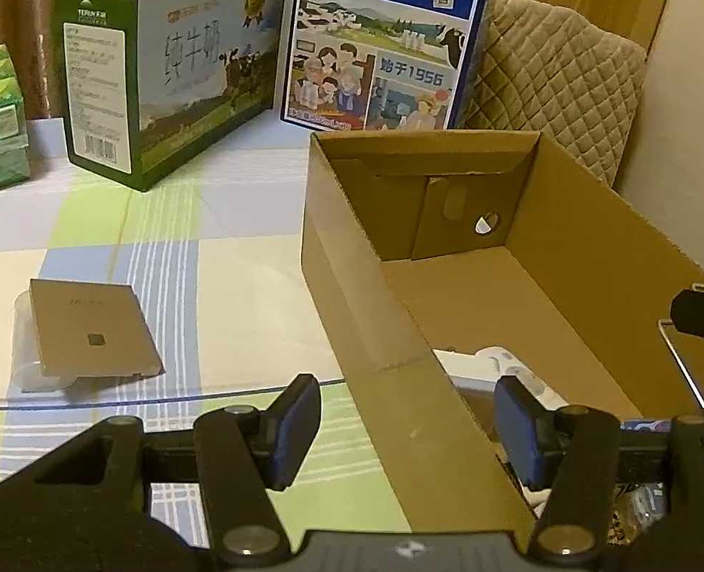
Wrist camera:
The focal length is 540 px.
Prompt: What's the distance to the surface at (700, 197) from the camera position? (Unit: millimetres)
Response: 753 millimetres

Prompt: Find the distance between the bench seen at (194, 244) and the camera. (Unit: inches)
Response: 18.5 inches

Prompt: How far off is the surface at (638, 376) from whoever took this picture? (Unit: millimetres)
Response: 371 millimetres

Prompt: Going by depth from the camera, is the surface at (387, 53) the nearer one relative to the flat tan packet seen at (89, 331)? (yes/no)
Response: no

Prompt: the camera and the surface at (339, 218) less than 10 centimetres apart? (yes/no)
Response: no

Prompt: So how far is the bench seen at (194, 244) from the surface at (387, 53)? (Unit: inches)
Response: 12.1 inches

